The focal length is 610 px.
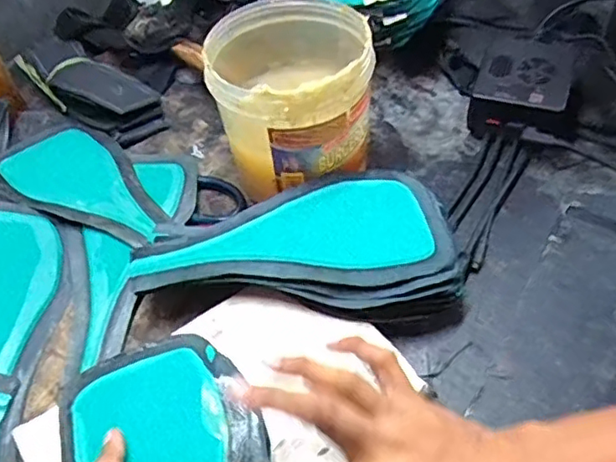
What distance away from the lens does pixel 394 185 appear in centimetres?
44.7

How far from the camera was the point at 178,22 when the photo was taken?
63.1cm

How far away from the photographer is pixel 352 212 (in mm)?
432

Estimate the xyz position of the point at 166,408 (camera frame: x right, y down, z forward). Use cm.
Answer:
(-8.1, 10.1, 34.8)

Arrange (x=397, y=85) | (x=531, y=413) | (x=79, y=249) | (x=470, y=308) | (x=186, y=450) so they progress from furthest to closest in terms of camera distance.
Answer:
(x=397, y=85), (x=79, y=249), (x=470, y=308), (x=531, y=413), (x=186, y=450)

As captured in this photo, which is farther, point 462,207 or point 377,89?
point 377,89

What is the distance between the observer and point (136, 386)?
357 millimetres

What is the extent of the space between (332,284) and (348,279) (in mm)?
11

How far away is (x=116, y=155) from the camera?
0.541m

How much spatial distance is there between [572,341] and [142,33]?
1.635 ft

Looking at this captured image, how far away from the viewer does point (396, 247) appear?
16.15 inches

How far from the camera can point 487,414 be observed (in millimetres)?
378

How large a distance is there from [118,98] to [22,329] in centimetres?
23.6

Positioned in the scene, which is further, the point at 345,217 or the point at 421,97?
the point at 421,97

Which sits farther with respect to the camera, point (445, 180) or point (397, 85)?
point (397, 85)

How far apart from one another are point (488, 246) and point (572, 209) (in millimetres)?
79

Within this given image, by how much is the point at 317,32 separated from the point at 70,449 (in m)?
0.351

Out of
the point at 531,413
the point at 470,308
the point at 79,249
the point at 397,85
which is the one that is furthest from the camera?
the point at 397,85

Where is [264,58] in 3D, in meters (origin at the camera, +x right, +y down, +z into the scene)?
(-0.037, -0.147, 0.516)

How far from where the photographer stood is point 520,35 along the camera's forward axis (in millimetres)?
597

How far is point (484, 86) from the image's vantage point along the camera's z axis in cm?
50.0

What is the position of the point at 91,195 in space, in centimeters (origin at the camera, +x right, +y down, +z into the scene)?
(-17.8, -2.9, 50.0)

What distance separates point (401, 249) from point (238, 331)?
0.123 metres
